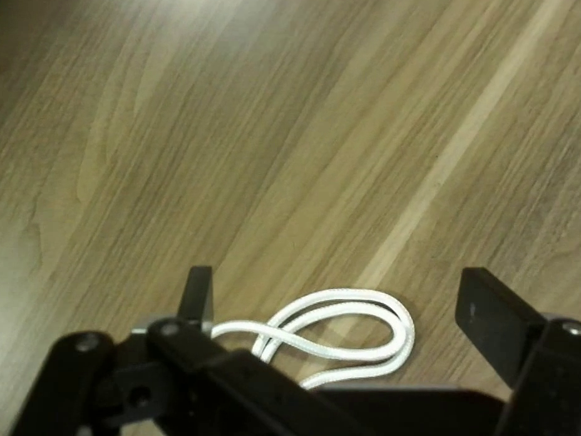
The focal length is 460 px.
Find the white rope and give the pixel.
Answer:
(349, 354)

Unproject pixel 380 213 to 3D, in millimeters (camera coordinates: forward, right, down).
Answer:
(277, 52, -2)

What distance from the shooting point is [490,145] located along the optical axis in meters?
0.279

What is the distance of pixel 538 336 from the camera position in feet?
0.405

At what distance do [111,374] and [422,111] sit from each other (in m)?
0.233

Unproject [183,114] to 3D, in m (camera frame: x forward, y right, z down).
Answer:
(0.268, -0.063, -0.062)

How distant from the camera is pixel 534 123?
28.0cm

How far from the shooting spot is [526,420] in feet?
0.258

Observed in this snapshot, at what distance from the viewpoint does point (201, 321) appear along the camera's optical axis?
0.402 feet

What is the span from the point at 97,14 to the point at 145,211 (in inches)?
4.73

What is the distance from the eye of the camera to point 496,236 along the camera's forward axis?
0.920 ft

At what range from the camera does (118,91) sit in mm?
266

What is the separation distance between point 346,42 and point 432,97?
0.195ft

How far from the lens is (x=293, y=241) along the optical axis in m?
0.274

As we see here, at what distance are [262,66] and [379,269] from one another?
13.8cm
